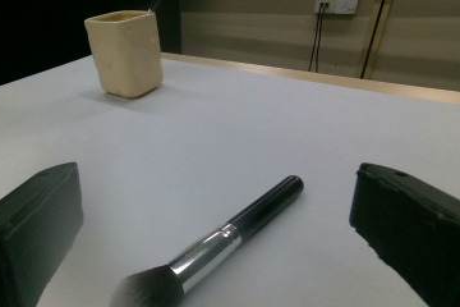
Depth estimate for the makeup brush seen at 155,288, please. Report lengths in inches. 6 inches
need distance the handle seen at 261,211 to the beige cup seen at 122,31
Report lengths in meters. 0.29 meters
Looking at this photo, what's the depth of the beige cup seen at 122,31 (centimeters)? 36 centimeters
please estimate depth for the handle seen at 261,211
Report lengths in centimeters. 19 centimeters
